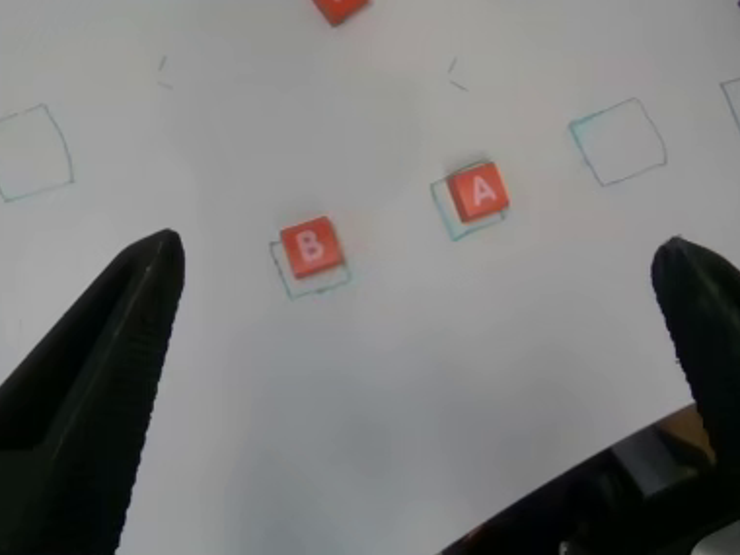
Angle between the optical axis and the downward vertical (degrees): 10
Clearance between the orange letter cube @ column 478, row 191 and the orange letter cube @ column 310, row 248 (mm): 78
